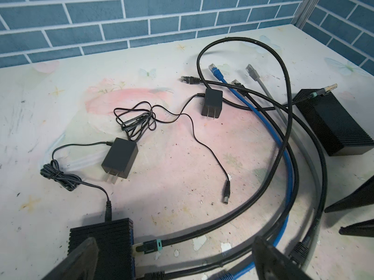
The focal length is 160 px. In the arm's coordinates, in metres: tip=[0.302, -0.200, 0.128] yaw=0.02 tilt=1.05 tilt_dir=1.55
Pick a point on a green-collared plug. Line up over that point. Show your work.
Green-collared plug: at (149, 248)
Where the gripper would land: (163, 254)
Gap right in the image ≈ -0.018 m
Gap up in the image ≈ 0.005 m
Image right, in the arm's axes = (cos(yaw), sin(yaw)) = (cos(0.02), sin(0.02)) = (1.000, 0.020)
Image up, in the arm's axes = (-sin(yaw), cos(yaw)) = (-0.020, 1.000)
Move = gap right * image right + gap up * image up = -0.018 * (1.000, 0.020) + 0.005 * (-0.020, 1.000) = (-0.018, 0.005) m
Target = tip + move = (0.302, -0.200) + (-0.018, 0.005) = (0.284, -0.195) m
Length of the move = sqrt((-0.018)^2 + 0.005^2) = 0.019 m
Lined up before the move (within 0.02 m)? 0.019 < 0.02, so yes
